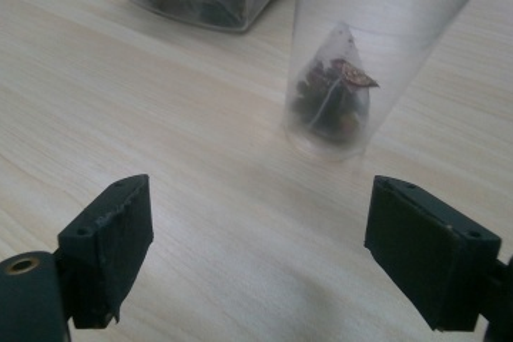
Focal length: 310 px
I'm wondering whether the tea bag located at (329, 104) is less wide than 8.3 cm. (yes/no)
yes
